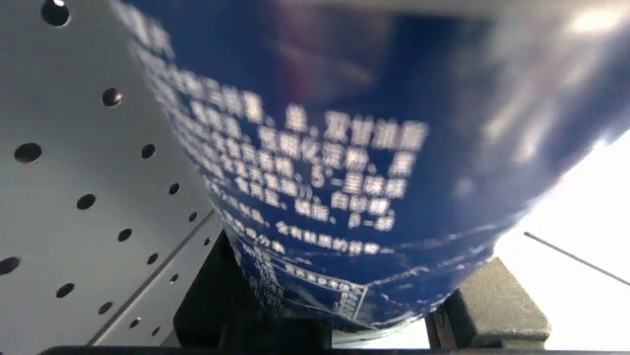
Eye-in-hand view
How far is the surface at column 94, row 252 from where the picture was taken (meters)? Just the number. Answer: 0.116
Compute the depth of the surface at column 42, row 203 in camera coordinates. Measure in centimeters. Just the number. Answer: 9.2
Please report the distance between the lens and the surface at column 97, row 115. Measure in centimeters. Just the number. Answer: 9.5
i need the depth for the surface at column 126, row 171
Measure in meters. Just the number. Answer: 0.113
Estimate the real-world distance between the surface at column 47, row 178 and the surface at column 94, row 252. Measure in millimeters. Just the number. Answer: 37
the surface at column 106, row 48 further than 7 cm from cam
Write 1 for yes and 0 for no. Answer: 1
